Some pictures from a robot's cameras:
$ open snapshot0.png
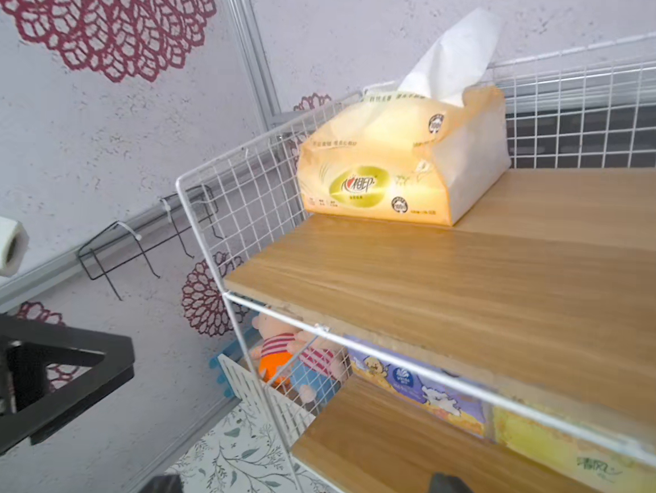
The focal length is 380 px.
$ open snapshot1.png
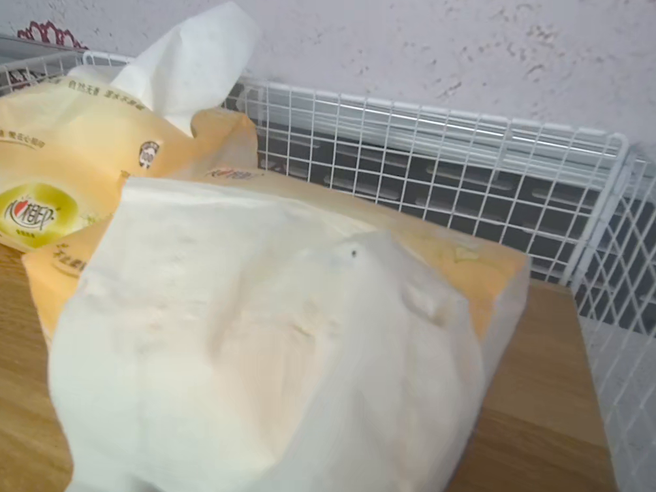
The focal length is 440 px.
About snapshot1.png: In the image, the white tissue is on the left.
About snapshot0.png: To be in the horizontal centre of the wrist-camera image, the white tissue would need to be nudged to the left.
